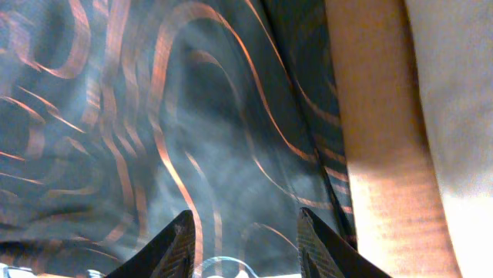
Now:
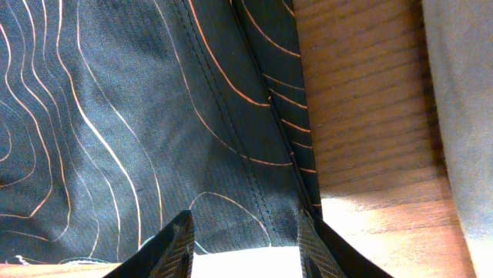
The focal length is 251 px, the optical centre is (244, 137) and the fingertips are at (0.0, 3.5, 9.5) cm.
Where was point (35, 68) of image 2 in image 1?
[128, 123]
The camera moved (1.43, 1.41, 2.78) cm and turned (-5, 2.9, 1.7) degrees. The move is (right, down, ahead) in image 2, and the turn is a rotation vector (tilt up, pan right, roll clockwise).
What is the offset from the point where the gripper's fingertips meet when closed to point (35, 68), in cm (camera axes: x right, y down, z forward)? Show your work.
Match in image 1: (128, 123)
Lens distortion: small
Without the rotation = (128, 123) rotated by (5, -2.9, -1.7) degrees = (110, 104)
Shift in x = 110 - 35 = 75 px
Pixels from centre = 110 - 244 = -134 px
Depth = (focal length * move right - pixels from centre * move ahead) / shift = (251 * 1.43 - (-134) * 2.78) / 75 = (358.93 - (-372.52)) / 75 = 731.45 / 75 = 9.8 cm
Right of the camera: about -8.3 cm
Down from the camera: about -2.7 cm
Offset = (right, down, depth) - fingertips = (-8.3, -2.7, 9.8) - (0.0, 3.5, 9.5) = (-8.3, -6.2, 0.3) cm
Would closing now pinch that exact spot? no
